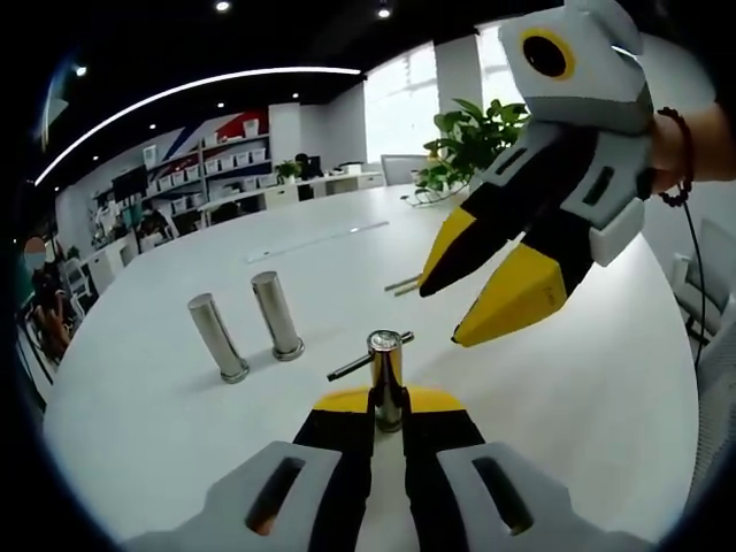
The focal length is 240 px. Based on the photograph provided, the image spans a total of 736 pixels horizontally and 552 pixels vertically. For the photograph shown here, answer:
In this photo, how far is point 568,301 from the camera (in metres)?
0.205

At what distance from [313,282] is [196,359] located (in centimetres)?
15.9

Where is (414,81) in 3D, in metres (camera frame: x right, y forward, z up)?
(0.476, 2.712, 2.962)

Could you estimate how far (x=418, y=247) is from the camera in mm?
359

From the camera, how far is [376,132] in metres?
3.808

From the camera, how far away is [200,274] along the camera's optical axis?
12.91 inches

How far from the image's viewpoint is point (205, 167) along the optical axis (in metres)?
3.608

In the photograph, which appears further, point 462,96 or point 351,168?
point 351,168

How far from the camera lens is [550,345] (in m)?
0.156

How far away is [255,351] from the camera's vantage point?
0.570ft

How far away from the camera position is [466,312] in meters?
0.208

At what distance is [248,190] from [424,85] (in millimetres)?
3762

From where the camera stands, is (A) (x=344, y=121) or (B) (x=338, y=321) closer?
(B) (x=338, y=321)

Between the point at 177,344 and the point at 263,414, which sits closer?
the point at 263,414

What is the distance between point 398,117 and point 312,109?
2.820 meters

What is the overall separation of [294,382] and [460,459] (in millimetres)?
127

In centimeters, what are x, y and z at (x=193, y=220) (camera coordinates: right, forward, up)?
(-388.2, 378.8, 122.8)

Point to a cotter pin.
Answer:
(353, 368)
